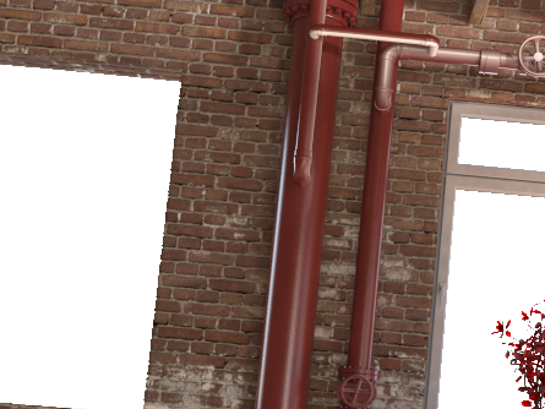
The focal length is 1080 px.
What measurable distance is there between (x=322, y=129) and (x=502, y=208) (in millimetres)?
1073

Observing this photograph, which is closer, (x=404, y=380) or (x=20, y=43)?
(x=404, y=380)

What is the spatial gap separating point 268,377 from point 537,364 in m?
1.31

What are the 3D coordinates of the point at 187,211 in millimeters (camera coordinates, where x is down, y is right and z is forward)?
(40, -430, 5707)

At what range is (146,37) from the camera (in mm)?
5917

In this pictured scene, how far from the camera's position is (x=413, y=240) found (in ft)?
18.3

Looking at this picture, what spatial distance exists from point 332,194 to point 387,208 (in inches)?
11.7

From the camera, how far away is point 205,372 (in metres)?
5.53

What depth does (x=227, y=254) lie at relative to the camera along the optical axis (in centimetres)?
565

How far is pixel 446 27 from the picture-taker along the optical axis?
581 cm

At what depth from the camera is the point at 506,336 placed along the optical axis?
5.54 m

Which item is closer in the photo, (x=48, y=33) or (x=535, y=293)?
(x=535, y=293)

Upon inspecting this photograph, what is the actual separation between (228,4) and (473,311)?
2086 mm

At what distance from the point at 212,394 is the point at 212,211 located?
948mm

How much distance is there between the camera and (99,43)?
19.4 ft

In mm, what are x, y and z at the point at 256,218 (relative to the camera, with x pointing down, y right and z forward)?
(76, -78, 5671)

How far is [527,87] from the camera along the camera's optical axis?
18.7 feet

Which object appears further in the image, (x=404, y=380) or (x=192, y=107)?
(x=192, y=107)

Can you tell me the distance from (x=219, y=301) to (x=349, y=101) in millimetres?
1254

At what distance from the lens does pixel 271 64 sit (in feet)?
19.2

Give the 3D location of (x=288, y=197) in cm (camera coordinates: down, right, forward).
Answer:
(-3, 8, 537)
